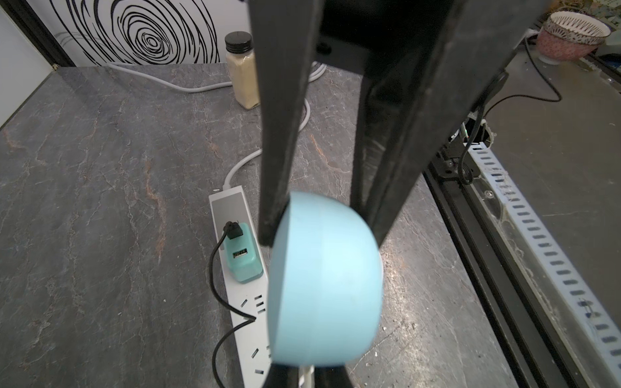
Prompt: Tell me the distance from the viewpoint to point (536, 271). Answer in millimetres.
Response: 279 mm

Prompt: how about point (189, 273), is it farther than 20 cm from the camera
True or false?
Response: true

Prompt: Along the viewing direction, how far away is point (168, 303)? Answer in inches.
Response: 9.6 in

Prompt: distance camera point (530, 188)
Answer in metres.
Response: 0.348 m

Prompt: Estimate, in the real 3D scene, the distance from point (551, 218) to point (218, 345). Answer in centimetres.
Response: 46.0 cm

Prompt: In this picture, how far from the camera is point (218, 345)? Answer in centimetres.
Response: 22.4 cm

